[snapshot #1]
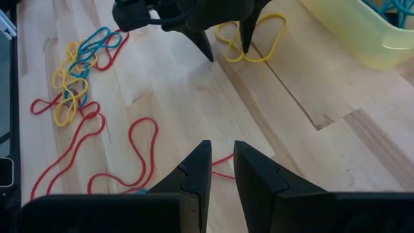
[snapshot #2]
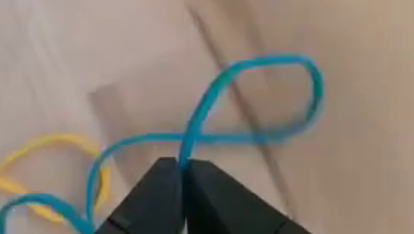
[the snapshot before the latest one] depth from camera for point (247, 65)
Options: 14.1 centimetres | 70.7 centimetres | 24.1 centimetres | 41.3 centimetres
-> 24.1 centimetres
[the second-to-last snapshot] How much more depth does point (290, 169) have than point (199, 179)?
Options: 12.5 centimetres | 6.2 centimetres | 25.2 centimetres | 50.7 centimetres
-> 12.5 centimetres
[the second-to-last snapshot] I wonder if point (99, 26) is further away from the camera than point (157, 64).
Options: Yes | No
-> Yes
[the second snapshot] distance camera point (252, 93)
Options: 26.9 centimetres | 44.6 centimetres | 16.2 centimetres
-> 16.2 centimetres
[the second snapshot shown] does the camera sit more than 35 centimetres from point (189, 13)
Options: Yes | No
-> No
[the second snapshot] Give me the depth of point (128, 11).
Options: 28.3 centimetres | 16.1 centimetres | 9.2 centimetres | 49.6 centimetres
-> 16.1 centimetres
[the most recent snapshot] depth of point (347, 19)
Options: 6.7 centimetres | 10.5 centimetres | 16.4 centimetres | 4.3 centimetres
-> 16.4 centimetres
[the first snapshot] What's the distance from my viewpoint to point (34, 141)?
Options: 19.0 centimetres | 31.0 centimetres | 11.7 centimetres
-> 31.0 centimetres
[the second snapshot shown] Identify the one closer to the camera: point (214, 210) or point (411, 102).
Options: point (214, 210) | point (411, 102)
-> point (214, 210)
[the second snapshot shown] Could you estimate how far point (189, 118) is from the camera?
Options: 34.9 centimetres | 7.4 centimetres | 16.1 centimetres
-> 16.1 centimetres
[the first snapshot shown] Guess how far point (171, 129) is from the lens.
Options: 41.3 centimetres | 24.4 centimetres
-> 24.4 centimetres
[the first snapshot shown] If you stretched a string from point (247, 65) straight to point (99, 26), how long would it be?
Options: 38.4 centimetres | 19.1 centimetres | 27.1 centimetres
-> 27.1 centimetres
